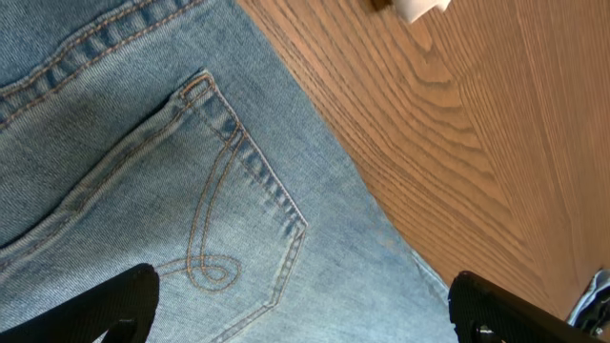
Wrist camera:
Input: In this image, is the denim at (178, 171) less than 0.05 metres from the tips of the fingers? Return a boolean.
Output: False
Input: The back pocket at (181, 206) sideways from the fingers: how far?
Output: 0.065 metres left.
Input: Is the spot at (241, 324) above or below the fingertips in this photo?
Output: Below.
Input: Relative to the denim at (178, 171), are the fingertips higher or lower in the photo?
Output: Lower.
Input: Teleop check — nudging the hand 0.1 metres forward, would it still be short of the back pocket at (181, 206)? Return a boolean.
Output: False
